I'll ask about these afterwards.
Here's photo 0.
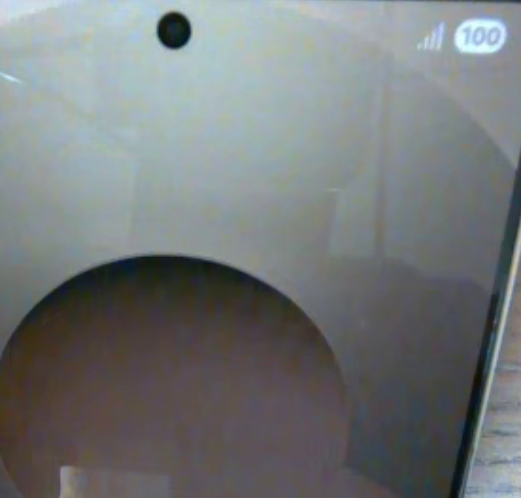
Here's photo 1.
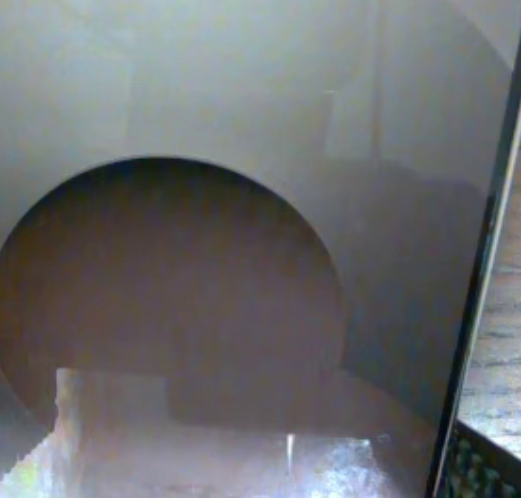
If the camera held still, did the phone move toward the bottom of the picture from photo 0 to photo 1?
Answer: no
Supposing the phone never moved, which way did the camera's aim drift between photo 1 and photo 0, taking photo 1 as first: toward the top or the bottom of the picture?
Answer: the top
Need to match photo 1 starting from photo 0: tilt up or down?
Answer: down
